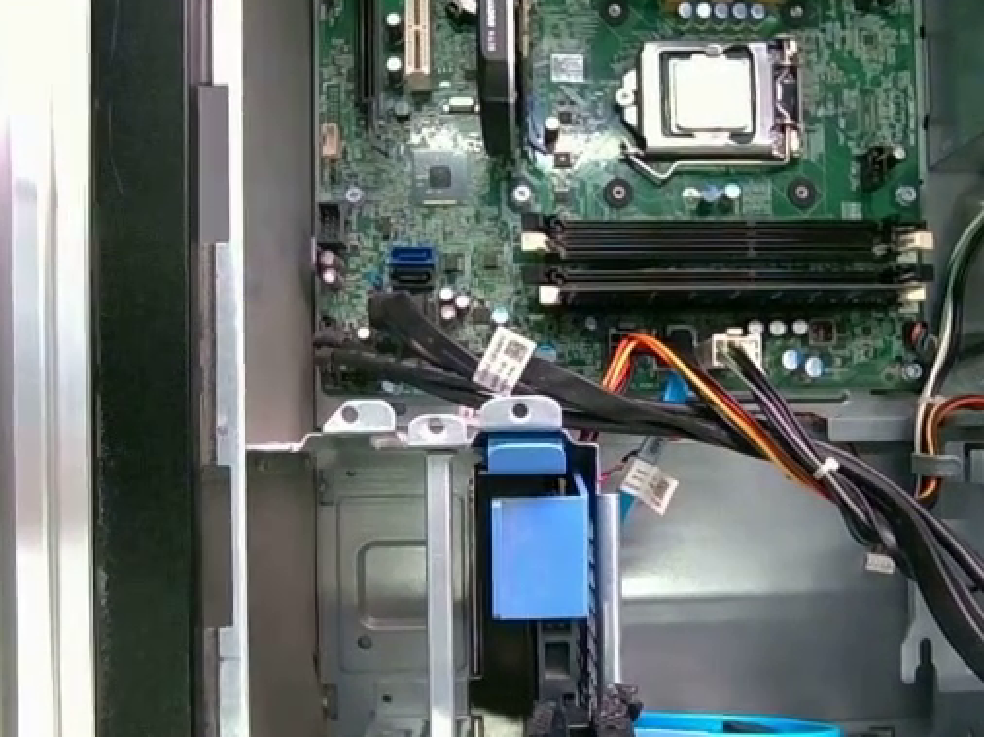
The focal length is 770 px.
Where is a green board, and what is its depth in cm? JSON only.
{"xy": [417, 174], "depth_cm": 30.5}
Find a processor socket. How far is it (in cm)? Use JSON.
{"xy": [702, 104], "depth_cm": 30.6}
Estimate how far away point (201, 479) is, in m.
0.148
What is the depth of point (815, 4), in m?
0.313
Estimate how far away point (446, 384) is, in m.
0.248
